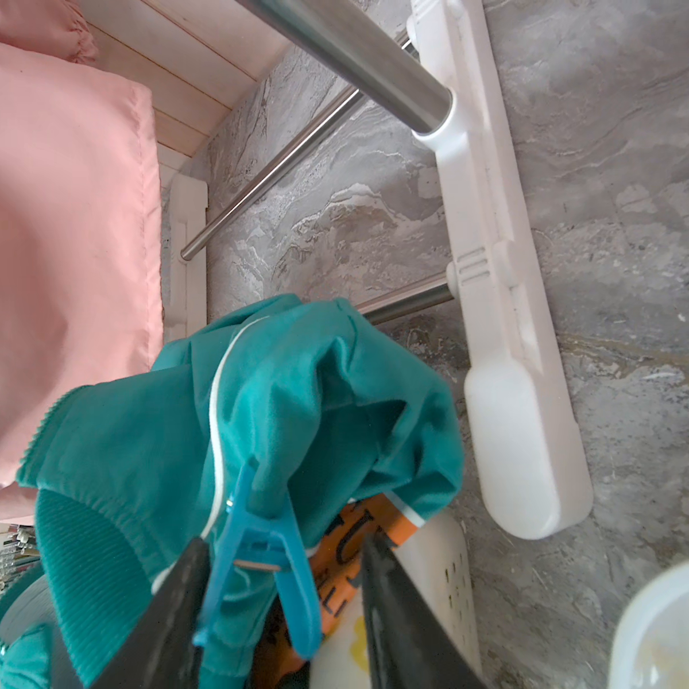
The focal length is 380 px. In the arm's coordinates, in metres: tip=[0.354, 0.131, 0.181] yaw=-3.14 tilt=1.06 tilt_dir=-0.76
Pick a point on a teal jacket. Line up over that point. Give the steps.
Teal jacket: at (117, 448)
Going straight down, the gripper lands at: (512, 498)
Offset right in the picture ≈ -0.087 m
Offset up in the picture ≈ 0.020 m
Picture right, in the arm's axes = (cos(yaw), sin(yaw)) = (cos(-3.14), sin(-3.14)) = (-1.000, -0.002)
Picture up, in the arm's axes = (-sin(yaw), cos(yaw)) = (0.002, -1.000)
Move = offset right × picture right + offset up × picture up = -0.087 × (-1.000, -0.002) + 0.020 × (0.002, -1.000) = (0.087, -0.020) m
Goal = tip + move = (0.354, 0.131) + (0.087, -0.020) = (0.441, 0.111) m
Distance to move = √(0.087² + (-0.020)²) = 0.089 m
Already lined up (within 0.02 m)? 0.089 ≥ 0.02, so no
